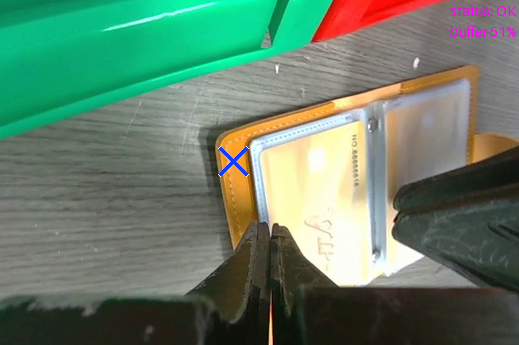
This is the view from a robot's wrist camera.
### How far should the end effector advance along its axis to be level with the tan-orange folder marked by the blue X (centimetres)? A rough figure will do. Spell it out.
Two centimetres

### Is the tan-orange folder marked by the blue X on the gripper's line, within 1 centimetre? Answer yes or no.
No

